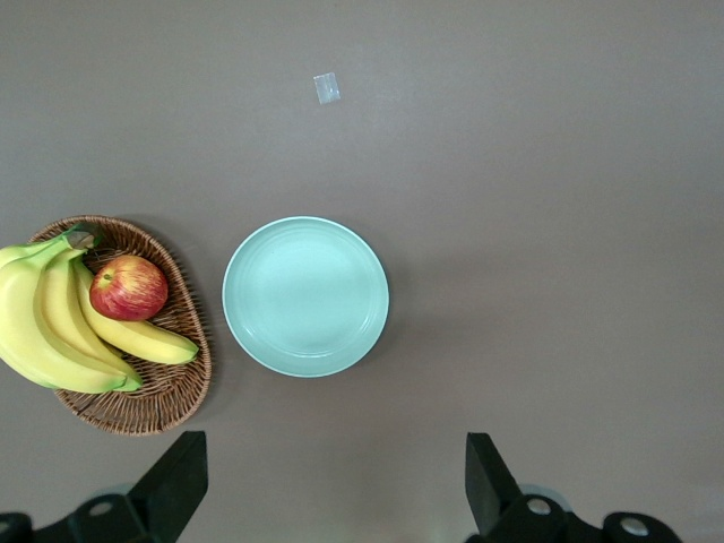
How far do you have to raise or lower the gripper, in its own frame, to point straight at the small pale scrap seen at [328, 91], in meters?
The up/down offset of the small pale scrap seen at [328, 91] from the tool axis, in the gripper frame, is 0.242 m up.
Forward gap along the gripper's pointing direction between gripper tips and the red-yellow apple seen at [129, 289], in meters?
Roughly 0.303 m ahead of the tips.
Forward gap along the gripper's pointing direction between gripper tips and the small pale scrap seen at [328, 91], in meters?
Roughly 0.354 m ahead of the tips.
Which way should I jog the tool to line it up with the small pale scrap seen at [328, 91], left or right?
That's left.
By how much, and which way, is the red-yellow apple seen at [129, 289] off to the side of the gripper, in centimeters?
Roughly 24.2 cm to the left for the red-yellow apple seen at [129, 289].
